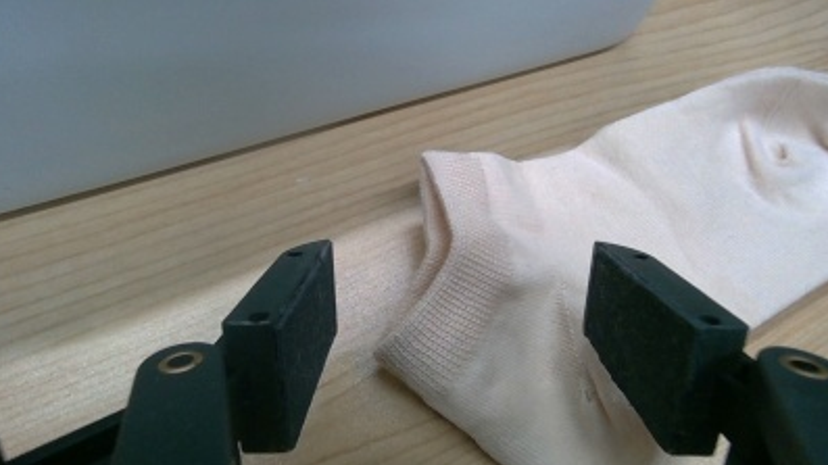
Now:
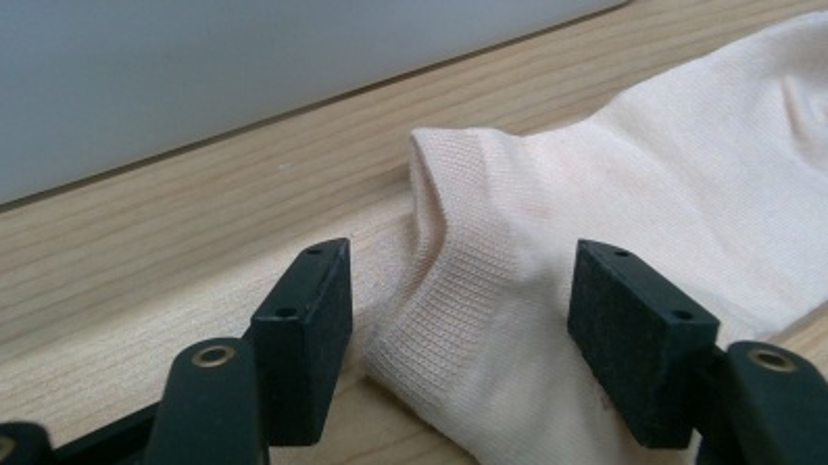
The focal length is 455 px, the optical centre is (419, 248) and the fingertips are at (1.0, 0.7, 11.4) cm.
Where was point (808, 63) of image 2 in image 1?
[761, 110]
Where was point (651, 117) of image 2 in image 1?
[630, 150]
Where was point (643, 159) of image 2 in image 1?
[623, 185]
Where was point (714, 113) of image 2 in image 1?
[683, 149]
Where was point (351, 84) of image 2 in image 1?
[363, 107]
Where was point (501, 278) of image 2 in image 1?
[500, 282]
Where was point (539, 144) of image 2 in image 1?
[533, 169]
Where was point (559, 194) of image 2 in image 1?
[551, 212]
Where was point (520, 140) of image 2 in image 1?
[517, 165]
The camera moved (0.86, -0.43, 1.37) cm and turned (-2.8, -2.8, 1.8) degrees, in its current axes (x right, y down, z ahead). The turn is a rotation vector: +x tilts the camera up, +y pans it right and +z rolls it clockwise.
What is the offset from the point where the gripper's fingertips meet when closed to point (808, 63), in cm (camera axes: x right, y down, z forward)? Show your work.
In image 1: (761, 110)
Lens distortion: small, but the parallax is too slight for a reliable depth
Depth by eye ≈ 14.7 cm
Right of the camera ≈ 12.7 cm
Down from the camera ≈ -6.1 cm
Offset = (right, down, depth) - fingertips = (12.7, -6.1, 14.7) - (1.0, 0.7, 11.4) = (11.7, -6.8, 3.3) cm
Between the fingers? no
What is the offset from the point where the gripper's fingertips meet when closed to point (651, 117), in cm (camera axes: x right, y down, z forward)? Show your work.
In image 1: (630, 150)
Lens distortion: small
With the camera's turn undone = (630, 150) rotated by (2.8, 2.8, -1.8) degrees = (657, 117)
Parallax in x = 657 - 651 = 6 px, too small to triangulate
Depth by eye ≈ 13.4 cm
Right of the camera = (x - centre x) * depth / focal length = (651 - 419) * 13.4 / 455 = 6.8 cm
Down from the camera = (y - centre y) * depth / focal length = (117 - 248) * 13.4 / 455 = -3.9 cm
Offset = (right, down, depth) - fingertips = (6.8, -3.9, 13.4) - (1.0, 0.7, 11.4) = (5.8, -4.6, 2.0) cm
Between the fingers? no
